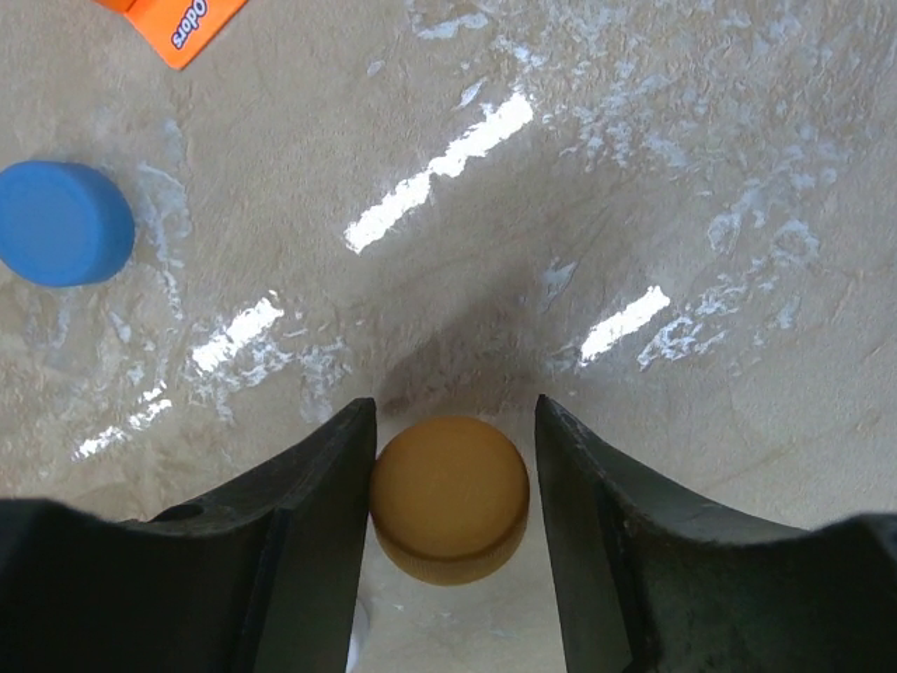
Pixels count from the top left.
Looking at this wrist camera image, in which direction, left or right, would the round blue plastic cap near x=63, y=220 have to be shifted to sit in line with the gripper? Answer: right
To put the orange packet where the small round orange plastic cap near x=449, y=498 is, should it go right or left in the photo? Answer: right
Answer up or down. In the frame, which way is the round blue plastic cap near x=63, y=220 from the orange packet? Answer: down
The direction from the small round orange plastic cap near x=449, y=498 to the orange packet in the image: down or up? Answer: up
